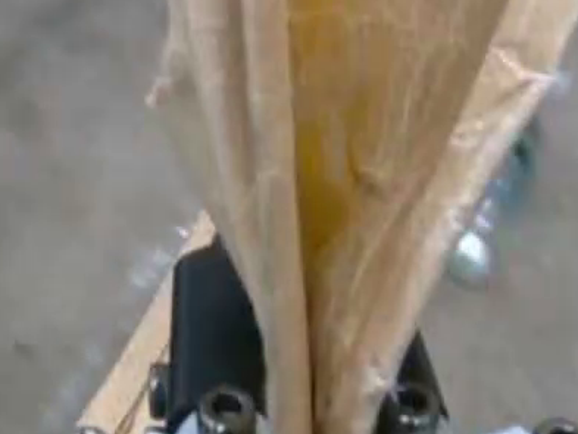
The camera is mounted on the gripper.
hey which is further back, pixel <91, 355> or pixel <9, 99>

pixel <9, 99>

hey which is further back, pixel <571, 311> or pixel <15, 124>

pixel <15, 124>

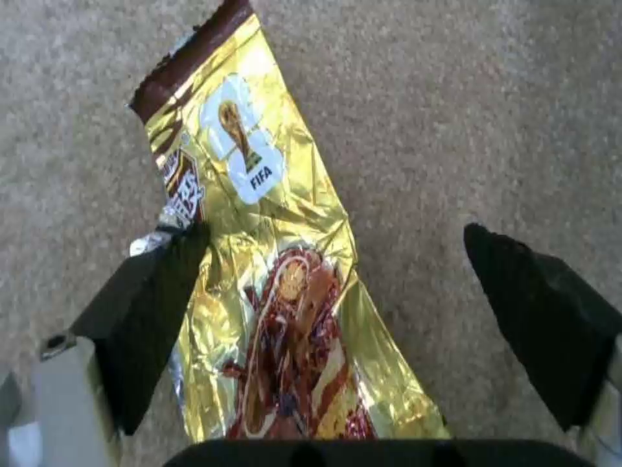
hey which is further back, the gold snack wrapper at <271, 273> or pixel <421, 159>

pixel <421, 159>

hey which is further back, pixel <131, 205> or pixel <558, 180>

pixel <558, 180>

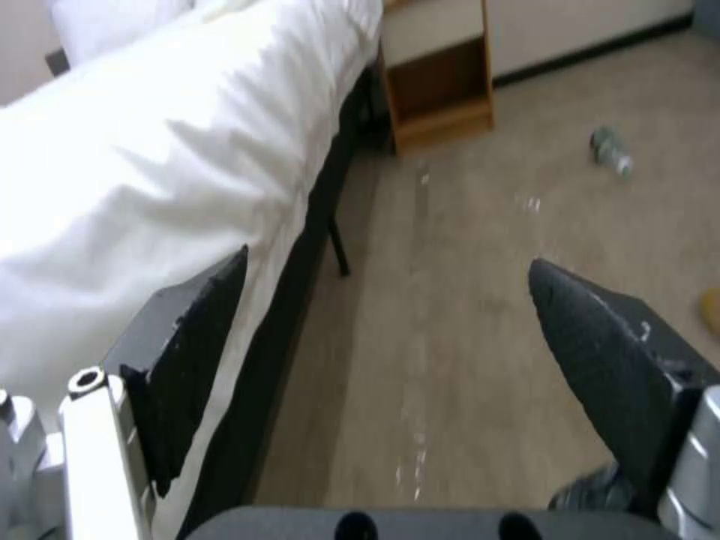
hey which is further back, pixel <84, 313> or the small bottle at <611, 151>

the small bottle at <611, 151>

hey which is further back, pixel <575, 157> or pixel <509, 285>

pixel <575, 157>

